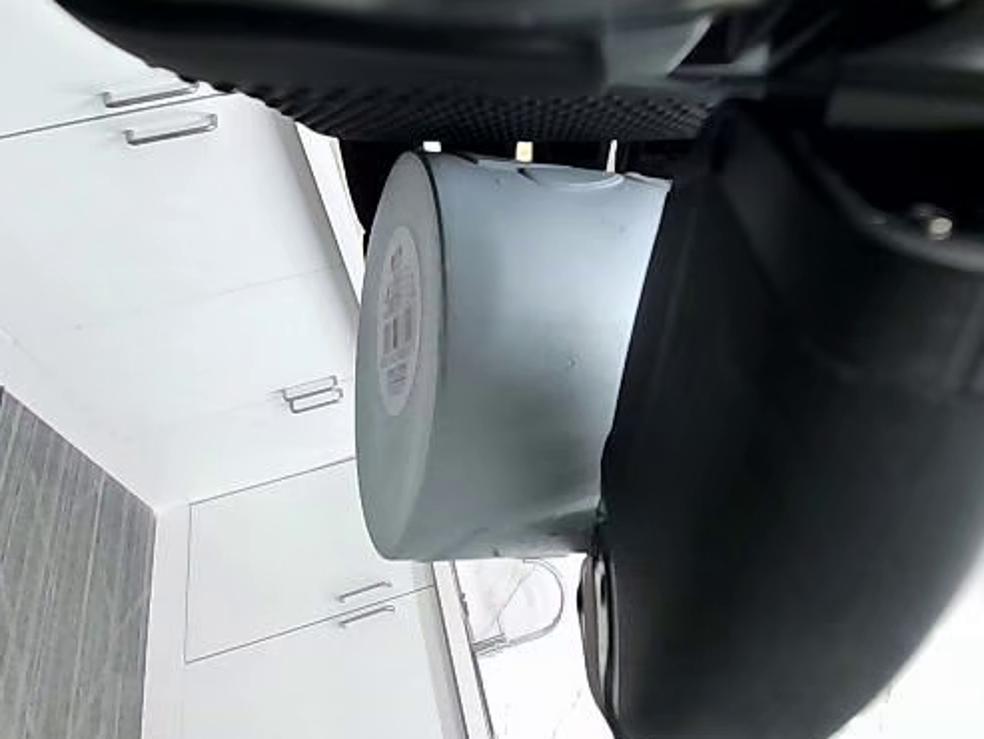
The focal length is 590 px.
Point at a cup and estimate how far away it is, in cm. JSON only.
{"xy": [493, 372], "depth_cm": 8.6}
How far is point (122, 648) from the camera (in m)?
1.42
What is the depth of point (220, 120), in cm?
95.7
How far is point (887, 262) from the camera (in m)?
0.04
